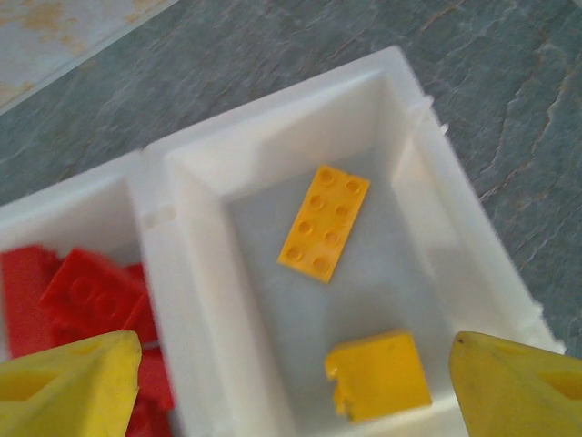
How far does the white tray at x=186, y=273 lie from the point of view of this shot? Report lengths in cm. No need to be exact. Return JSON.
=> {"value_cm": 14}
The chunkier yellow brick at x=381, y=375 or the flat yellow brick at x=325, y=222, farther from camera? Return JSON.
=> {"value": "flat yellow brick"}
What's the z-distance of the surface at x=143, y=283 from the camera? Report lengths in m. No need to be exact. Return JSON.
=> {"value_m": 0.17}
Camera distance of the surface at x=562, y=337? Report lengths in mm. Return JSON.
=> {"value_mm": 183}
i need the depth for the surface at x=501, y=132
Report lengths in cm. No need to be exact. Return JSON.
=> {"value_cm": 21}
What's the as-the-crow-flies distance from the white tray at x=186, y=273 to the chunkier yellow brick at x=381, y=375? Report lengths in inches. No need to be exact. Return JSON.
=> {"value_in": 4}
